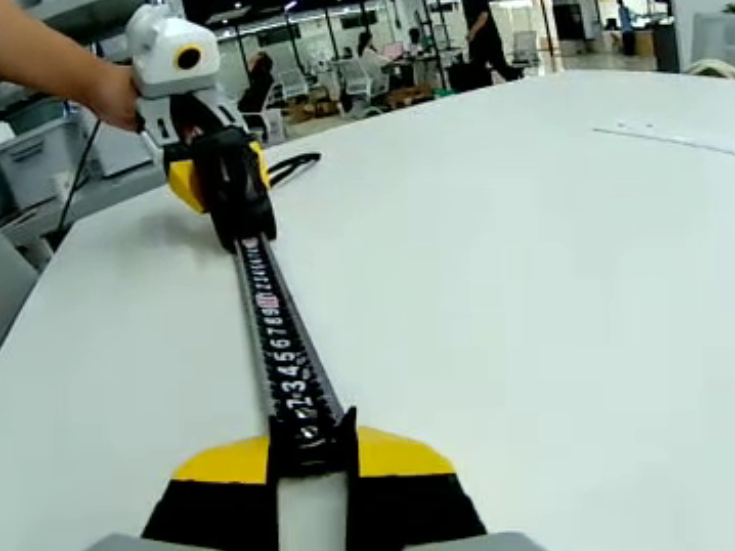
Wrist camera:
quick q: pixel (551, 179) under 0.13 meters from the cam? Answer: no
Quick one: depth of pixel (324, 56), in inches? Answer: 201 inches from the camera.
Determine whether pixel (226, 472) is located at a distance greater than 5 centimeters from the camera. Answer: yes
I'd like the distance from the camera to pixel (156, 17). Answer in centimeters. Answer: Estimated at 31 centimeters.
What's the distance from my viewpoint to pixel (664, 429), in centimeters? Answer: Roughly 11 centimeters.
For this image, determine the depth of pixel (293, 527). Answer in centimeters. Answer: The camera is 11 centimeters from pixel (293, 527).
